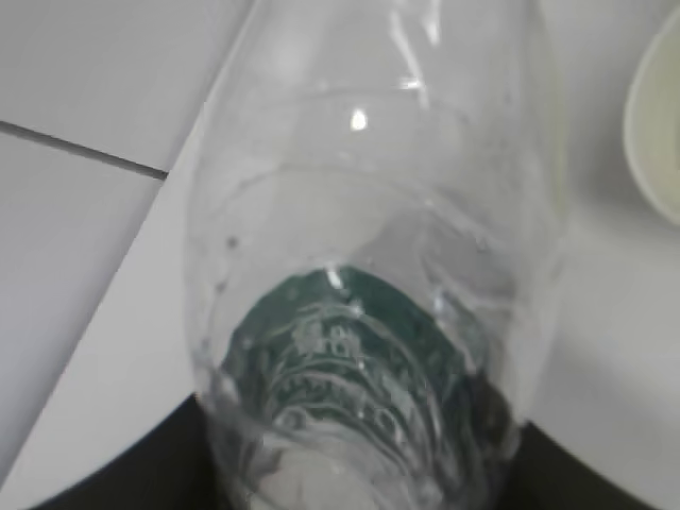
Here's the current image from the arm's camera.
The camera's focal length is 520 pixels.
The point at x=573, y=28 is at a depth of 259 millimetres.
The estimated distance from the point at x=28, y=126 to the point at x=573, y=28 is 330 millimetres.
The 3D distance between the point at x=612, y=31 and the point at x=625, y=291 comes to 122 millimetres.
The range from the camera to the point at x=542, y=97 is 270 millimetres.
Seen from the camera, the point at x=28, y=126 lies at a depth of 343 millimetres.
